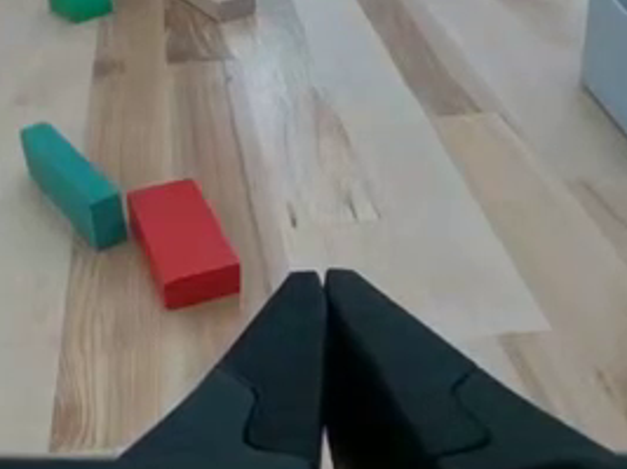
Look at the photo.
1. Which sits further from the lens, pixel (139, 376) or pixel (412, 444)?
pixel (139, 376)
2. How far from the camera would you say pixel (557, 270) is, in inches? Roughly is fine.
12 inches
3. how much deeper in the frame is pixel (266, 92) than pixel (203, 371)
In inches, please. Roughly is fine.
6 inches
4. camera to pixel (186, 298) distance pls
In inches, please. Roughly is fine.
11 inches
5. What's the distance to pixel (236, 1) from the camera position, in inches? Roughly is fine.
19 inches
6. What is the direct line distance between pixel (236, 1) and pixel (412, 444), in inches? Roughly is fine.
18 inches
